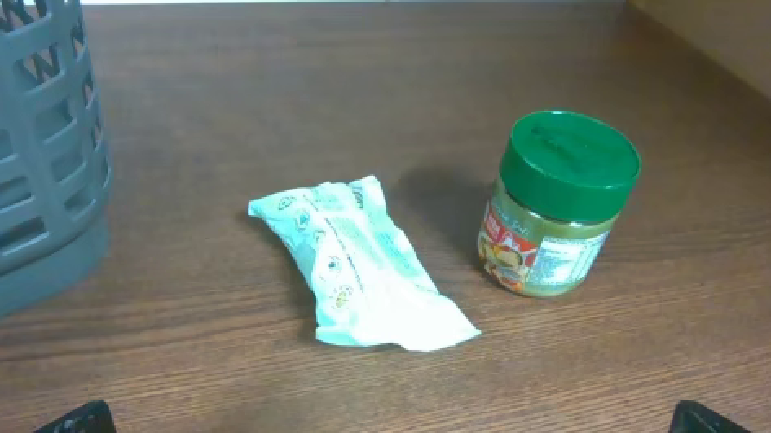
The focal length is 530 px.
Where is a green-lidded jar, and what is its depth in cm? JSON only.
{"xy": [569, 170], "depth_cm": 25.0}
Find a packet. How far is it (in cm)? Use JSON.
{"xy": [385, 305], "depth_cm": 25.3}
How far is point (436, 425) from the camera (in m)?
0.24
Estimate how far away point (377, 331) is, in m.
0.25
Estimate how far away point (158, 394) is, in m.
0.23
